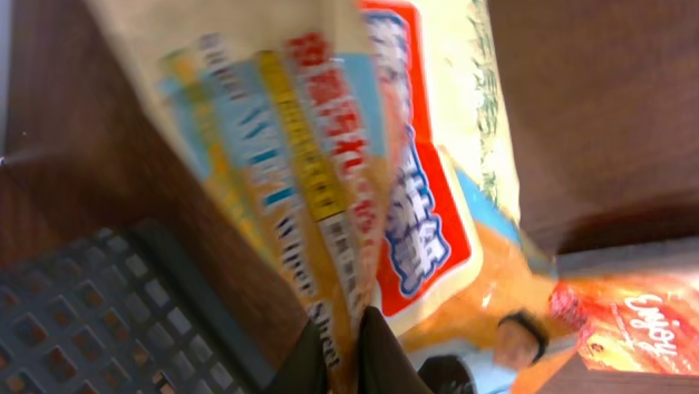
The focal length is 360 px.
For the point at (10, 339) and the point at (624, 170), which is farther from the camera?
Options: the point at (10, 339) | the point at (624, 170)
the point at (10, 339)
Give me the depth of the point at (642, 238).
Options: 156 mm | 280 mm
156 mm
camera distance: the point at (528, 332) less than the point at (28, 180)?
Options: No | Yes
Yes
From the camera, how far is the point at (583, 240)?
Options: 59 mm | 170 mm | 288 mm | 100 mm
170 mm
depth from camera for the point at (604, 58)
Options: 135 mm | 63 mm
135 mm
